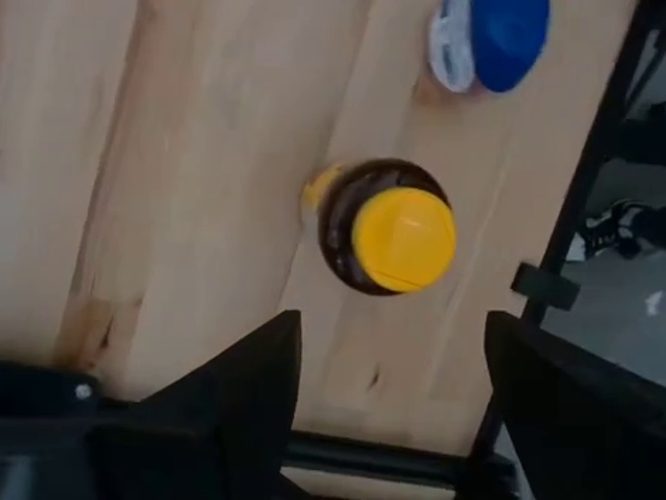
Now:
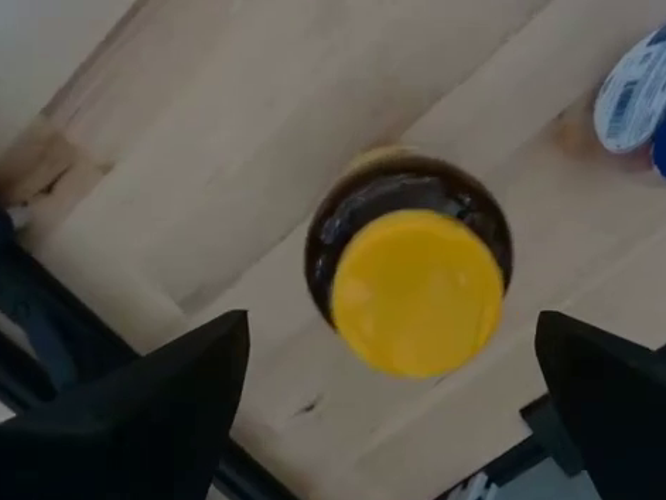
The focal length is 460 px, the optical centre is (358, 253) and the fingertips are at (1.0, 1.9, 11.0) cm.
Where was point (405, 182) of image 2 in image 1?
[357, 185]
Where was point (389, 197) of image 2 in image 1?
[355, 198]
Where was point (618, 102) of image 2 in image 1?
[444, 61]
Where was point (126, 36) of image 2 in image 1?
[103, 204]
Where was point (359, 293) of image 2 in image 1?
[376, 255]
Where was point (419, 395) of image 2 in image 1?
[441, 320]
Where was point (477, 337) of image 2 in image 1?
[451, 245]
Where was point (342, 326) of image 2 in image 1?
[377, 276]
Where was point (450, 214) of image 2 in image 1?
[393, 185]
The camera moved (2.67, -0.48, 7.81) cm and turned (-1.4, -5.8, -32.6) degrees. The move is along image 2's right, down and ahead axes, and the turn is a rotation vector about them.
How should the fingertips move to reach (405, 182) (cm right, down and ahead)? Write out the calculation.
Same point in image 1: (357, 185)
Lens distortion: small
With the camera's turn undone = (357, 185) rotated by (1.4, 5.8, 32.6) degrees = (442, 197)
Shift in x = 442 - 405 = 37 px
Pixels from centre = 442 - 358 = 84 px
Depth = (focal length * move right - pixels from centre * move ahead) / shift = (460 * 2.67 - 84 * 7.81) / 37 = (1228.2 - 656.04) / 37 = 572.16 / 37 = 15.5 cm
Right of the camera = (x - centre x) * depth / focal length = (405 - 358) * 15.5 / 460 = 1.6 cm
Down from the camera = (y - centre y) * depth / focal length = (182 - 253) * 15.5 / 460 = -2.4 cm
Offset = (right, down, depth) - fingertips = (1.6, -2.4, 15.5) - (1.0, 1.9, 11.0) = (0.6, -4.3, 4.5) cm
If I closed now, would that point be between the fingertips? no
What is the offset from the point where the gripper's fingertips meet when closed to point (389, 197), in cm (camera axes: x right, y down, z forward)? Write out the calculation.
Same point in image 1: (355, 198)
Lens distortion: small
With the camera's turn undone = (355, 198) rotated by (1.4, 5.8, 32.6) degrees = (433, 207)
Shift in x = 433 - 389 = 44 px
Pixels from centre = 433 - 358 = 75 px
Depth = (focal length * move right - pixels from centre * move ahead) / shift = (460 * 2.67 - 75 * 7.81) / 44 = (1228.2 - 585.75) / 44 = 642.45 / 44 = 14.6 cm
Right of the camera = (x - centre x) * depth / focal length = (389 - 358) * 14.6 / 460 = 1.0 cm
Down from the camera = (y - centre y) * depth / focal length = (197 - 253) * 14.6 / 460 = -1.8 cm
Offset = (right, down, depth) - fingertips = (1.0, -1.8, 14.6) - (1.0, 1.9, 11.0) = (0.0, -3.7, 3.6) cm
If I closed now, would that point be between the fingertips? no
